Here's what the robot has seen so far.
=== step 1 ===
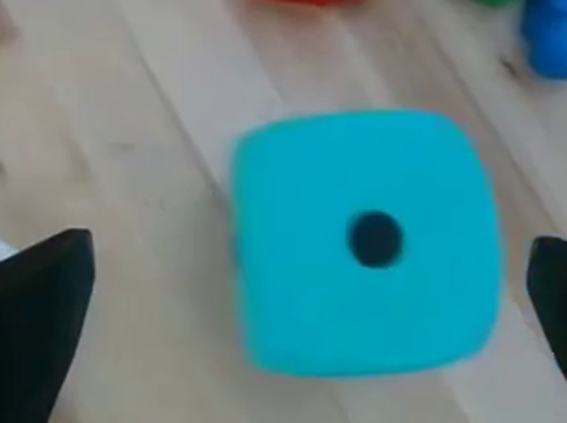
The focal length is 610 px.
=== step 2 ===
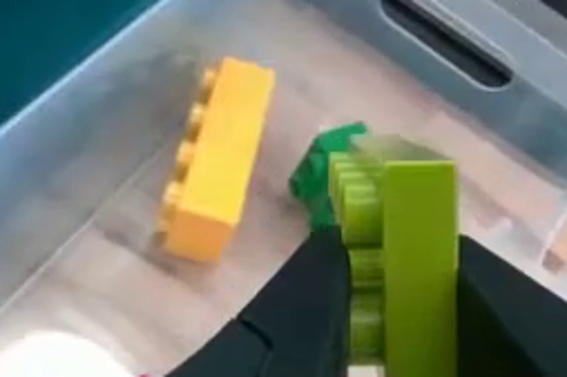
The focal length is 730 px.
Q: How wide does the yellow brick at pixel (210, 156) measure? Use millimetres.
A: 25 mm wide.
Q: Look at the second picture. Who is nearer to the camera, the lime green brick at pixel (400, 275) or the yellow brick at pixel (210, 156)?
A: the lime green brick
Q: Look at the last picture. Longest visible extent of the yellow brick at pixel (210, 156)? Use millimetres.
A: 72 mm or so.
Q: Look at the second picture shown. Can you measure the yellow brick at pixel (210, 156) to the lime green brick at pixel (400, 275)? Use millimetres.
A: Just about 151 mm.
